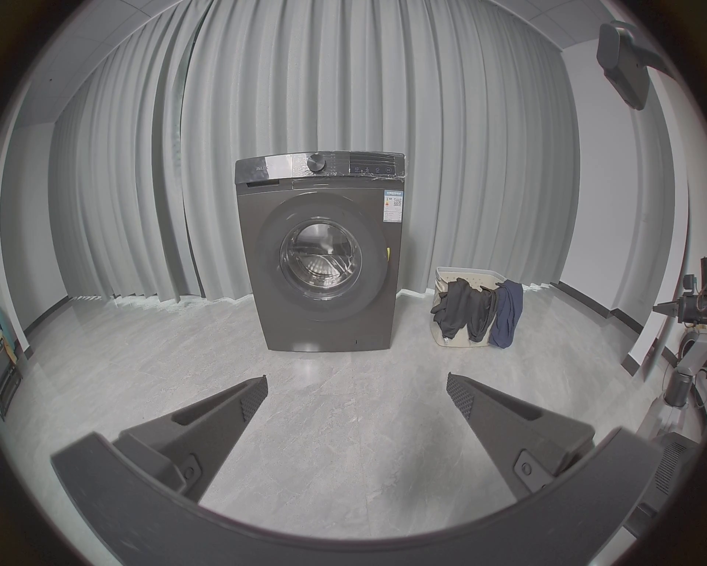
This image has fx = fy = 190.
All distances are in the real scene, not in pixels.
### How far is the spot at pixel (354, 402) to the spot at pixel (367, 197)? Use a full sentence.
The straight-line distance between the spot at pixel (354, 402) and the spot at pixel (367, 197) is 0.729 m.

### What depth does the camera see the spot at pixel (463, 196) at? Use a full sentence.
In this image, the depth of the spot at pixel (463, 196) is roughly 1.195 m.

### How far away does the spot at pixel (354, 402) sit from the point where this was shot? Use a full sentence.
The spot at pixel (354, 402) appears at a camera distance of 0.640 m.

